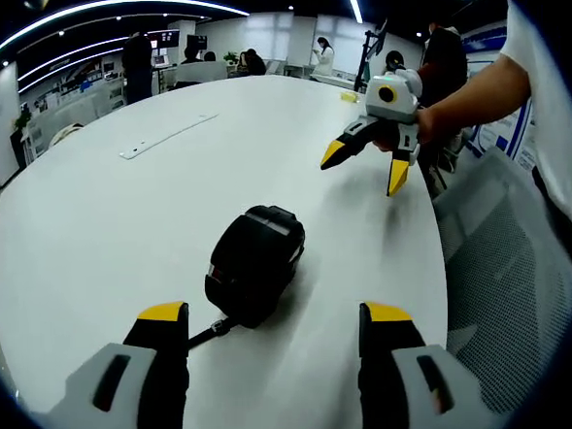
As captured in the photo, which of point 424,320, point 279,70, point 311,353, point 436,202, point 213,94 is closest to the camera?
point 311,353

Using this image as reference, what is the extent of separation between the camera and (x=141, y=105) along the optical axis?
0.631m

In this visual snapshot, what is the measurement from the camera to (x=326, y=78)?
2861 millimetres

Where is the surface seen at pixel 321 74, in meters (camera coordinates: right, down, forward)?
(0.687, -2.659, 3.187)

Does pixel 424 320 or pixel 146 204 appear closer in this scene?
pixel 424 320

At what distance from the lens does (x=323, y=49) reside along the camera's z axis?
2909 mm

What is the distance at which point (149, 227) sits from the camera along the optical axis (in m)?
0.208

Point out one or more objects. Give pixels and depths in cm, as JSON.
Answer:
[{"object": "tape measure", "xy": [255, 261], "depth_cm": 11.5}]

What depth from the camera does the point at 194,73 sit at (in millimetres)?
1374

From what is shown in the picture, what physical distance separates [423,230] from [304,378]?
10.74 inches

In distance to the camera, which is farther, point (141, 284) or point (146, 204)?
point (146, 204)

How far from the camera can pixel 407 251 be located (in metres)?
0.235

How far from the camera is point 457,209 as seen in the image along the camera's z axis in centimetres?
28.3

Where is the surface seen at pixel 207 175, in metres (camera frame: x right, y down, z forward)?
(-0.122, -0.061, 0.297)

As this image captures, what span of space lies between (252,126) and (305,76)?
5057 millimetres

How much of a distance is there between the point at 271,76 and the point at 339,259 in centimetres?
181.2

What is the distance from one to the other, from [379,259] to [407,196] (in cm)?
18.6

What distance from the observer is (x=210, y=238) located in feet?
0.700
